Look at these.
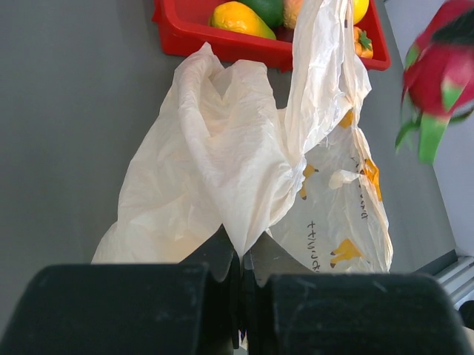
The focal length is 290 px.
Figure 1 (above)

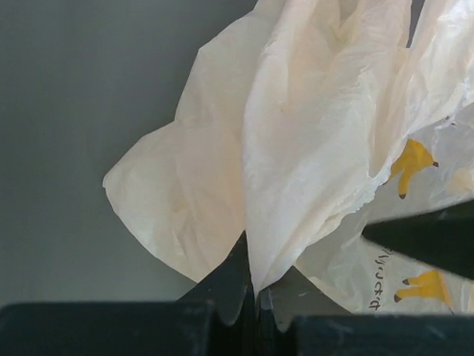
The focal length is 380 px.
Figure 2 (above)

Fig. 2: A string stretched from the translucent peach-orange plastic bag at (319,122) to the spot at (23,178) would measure two hundred fourteen millimetres.
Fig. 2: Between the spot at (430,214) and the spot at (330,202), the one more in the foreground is the spot at (330,202).
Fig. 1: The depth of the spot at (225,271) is seventy-five millimetres.
